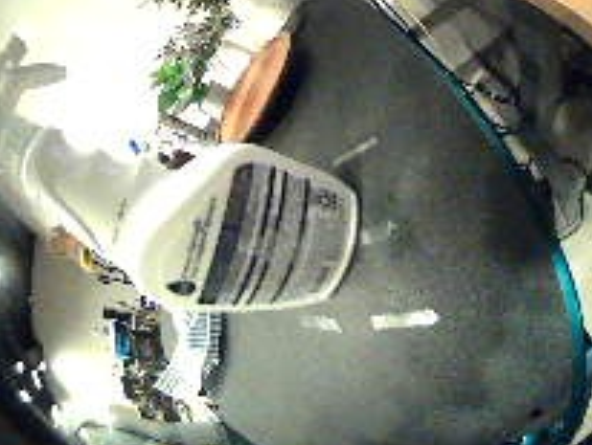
The distance from the camera to point (150, 104) is 76.6 cm.
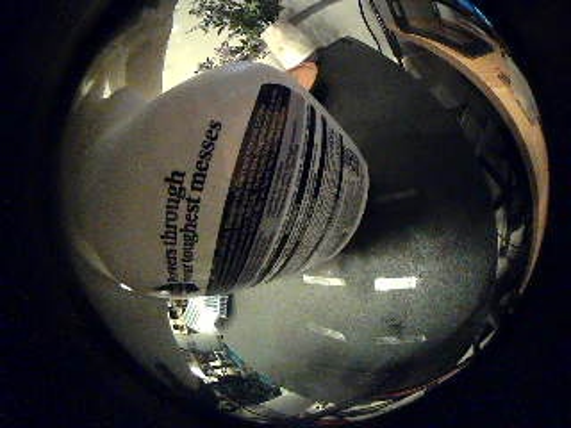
The distance from the camera to point (286, 63) is 27.8 cm.
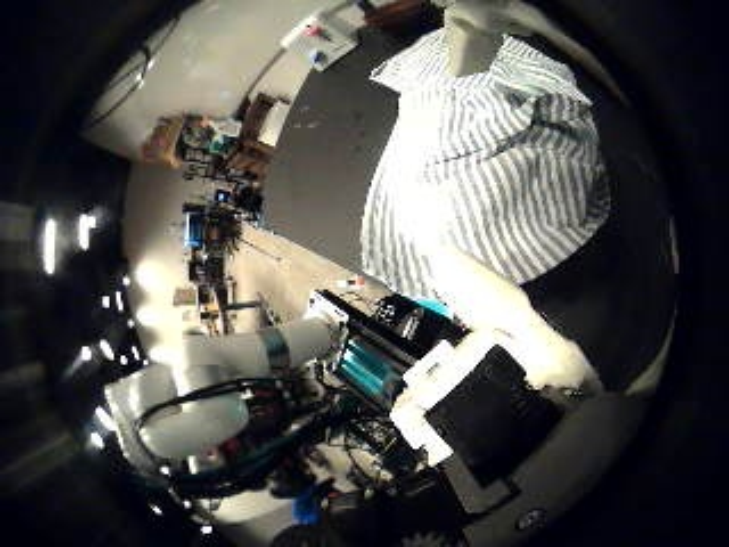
The distance from the camera to point (392, 343) is 31.5 cm.
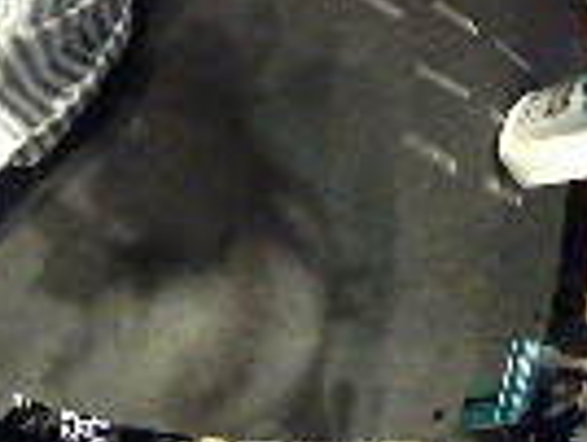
The distance from the camera to point (129, 251) is 18.1 cm.
